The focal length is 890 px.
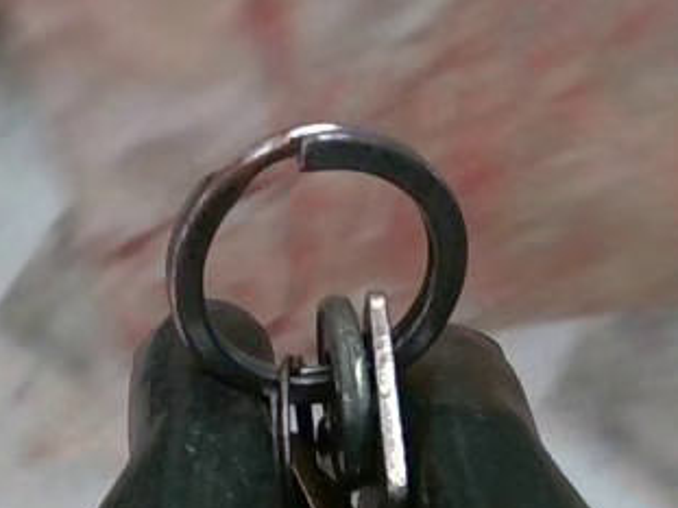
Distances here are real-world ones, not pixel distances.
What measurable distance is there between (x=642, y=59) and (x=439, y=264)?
19.74 inches

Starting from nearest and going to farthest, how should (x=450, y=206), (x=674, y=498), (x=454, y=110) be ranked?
(x=450, y=206) < (x=454, y=110) < (x=674, y=498)

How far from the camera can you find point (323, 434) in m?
0.080

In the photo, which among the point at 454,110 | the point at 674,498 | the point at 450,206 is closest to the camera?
the point at 450,206

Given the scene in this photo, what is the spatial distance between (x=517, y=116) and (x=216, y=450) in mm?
504

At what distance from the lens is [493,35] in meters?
0.508

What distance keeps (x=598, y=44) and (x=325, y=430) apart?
489 millimetres

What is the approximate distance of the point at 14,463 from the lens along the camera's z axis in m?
0.852

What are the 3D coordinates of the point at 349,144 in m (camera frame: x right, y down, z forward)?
(0.001, -0.010, 0.081)

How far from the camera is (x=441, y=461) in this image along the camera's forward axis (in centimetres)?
7.2

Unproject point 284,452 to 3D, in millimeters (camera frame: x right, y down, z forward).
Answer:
(-5, 18, 78)

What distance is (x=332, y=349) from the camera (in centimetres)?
8.1

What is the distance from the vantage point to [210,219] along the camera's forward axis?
0.260 feet

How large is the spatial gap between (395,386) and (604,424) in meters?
0.868

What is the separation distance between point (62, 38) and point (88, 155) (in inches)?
3.03

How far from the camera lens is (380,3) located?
1.573 feet

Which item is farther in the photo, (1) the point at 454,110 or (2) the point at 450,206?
(1) the point at 454,110

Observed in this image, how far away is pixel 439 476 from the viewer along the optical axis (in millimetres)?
71

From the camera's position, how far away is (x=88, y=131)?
1.634 ft

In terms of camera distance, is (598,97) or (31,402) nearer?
(598,97)

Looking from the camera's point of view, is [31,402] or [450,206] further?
[31,402]

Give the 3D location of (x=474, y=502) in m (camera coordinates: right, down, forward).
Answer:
(0.010, 0.019, 0.067)
